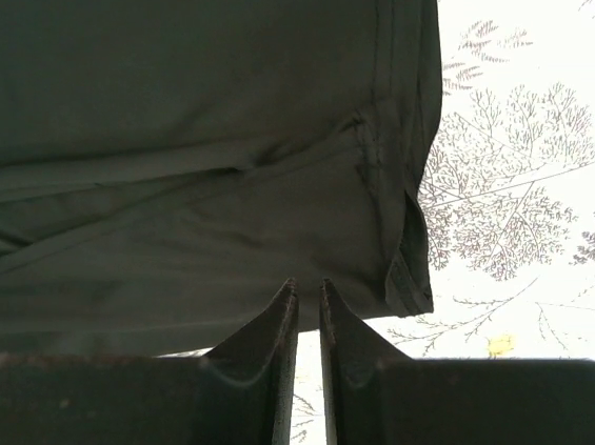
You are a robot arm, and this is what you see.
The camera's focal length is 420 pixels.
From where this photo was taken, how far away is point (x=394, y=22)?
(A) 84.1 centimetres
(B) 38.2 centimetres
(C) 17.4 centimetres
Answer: (C)
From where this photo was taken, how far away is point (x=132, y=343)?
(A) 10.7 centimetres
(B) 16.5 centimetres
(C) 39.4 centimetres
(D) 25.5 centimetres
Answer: (D)
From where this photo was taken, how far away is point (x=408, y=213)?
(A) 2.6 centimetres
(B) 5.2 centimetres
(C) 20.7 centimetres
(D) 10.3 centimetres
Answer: (C)
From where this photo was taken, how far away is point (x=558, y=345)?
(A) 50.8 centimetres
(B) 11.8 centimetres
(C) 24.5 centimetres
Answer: (C)
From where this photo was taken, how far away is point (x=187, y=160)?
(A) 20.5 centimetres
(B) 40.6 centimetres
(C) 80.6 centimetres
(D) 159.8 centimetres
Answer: (A)
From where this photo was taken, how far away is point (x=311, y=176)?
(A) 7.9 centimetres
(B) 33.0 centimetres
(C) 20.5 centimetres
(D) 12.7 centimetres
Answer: (C)
